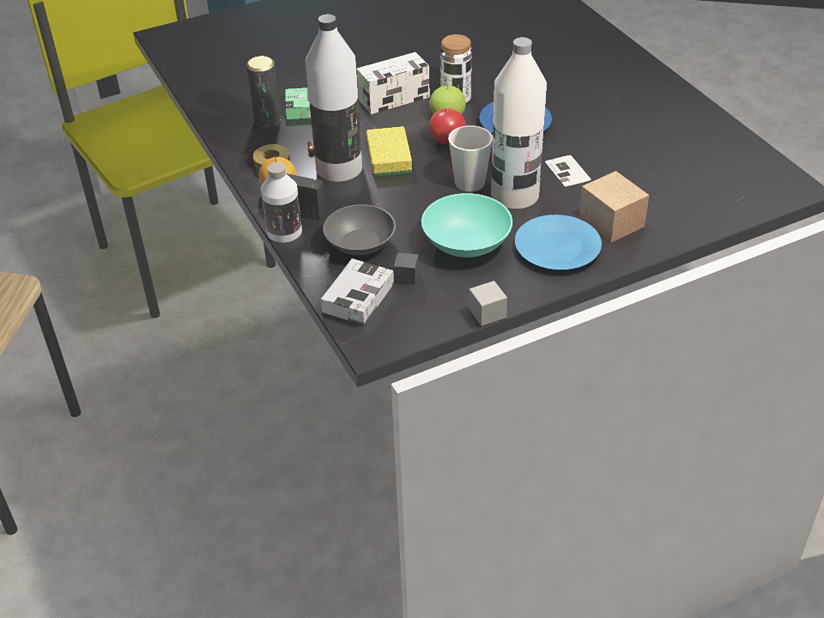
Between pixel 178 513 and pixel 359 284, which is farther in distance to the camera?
pixel 178 513

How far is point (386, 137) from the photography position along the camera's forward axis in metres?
2.15

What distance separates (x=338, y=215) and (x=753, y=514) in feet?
3.45

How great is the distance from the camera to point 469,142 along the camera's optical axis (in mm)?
2068

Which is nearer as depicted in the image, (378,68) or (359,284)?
(359,284)

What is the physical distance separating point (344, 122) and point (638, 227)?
55.3cm

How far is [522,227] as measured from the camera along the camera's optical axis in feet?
6.44

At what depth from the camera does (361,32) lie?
2.51m

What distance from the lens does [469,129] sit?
6.730 feet

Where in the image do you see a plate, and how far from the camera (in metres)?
[558, 242], 1.950 metres

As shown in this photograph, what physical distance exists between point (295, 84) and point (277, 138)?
0.20 meters

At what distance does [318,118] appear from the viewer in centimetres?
201.7

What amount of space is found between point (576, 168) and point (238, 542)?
3.982ft

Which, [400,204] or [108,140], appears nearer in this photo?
[400,204]

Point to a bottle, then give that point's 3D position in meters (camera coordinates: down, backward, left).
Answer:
[518, 129], at (-0.306, -1.913, -0.180)

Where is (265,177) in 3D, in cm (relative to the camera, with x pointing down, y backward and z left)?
(-23.8, -203.7, 26.5)

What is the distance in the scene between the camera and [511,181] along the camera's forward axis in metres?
1.99

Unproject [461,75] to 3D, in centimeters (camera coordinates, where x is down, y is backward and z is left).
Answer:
(-46.1, -222.9, -9.8)

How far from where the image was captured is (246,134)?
2222 mm
